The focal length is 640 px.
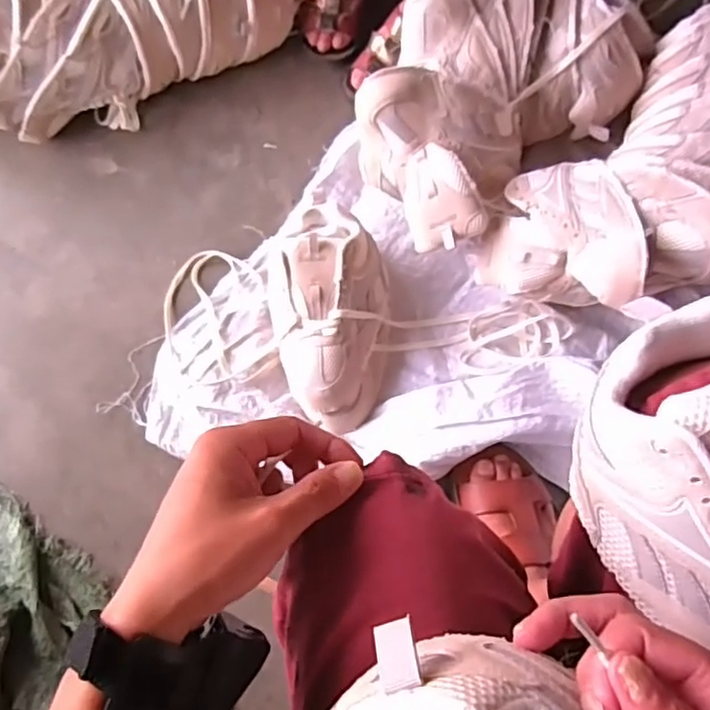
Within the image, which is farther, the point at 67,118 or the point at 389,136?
the point at 67,118

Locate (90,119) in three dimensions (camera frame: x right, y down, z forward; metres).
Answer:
(-0.376, -0.332, 0.901)

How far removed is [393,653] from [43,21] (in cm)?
84.7

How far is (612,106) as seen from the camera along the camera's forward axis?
79.7 centimetres

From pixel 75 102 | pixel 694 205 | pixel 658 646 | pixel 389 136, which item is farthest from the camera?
pixel 75 102

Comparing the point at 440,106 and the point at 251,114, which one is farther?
the point at 251,114

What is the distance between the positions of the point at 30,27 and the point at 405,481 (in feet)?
2.510

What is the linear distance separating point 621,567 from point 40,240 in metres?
0.827

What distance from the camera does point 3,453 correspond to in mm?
821

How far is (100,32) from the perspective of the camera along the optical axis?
790mm

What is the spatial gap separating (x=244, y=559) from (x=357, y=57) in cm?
77.0

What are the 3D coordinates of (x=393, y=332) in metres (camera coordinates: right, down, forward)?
(0.047, -0.027, 0.820)

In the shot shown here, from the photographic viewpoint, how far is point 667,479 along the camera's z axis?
31.6 centimetres

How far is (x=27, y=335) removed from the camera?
2.801 feet

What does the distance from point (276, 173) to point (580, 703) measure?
2.551 ft

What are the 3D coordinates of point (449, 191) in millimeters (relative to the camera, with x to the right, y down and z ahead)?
(100, -176, 718)

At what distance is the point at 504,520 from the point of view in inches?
28.27

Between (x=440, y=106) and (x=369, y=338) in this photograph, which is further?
(x=369, y=338)

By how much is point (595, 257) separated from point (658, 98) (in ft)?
0.733

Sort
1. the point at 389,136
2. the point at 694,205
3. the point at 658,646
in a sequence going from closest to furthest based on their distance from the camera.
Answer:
the point at 658,646
the point at 694,205
the point at 389,136

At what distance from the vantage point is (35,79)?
809mm

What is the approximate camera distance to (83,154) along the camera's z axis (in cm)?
89.8

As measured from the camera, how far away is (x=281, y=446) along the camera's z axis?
1.097 ft
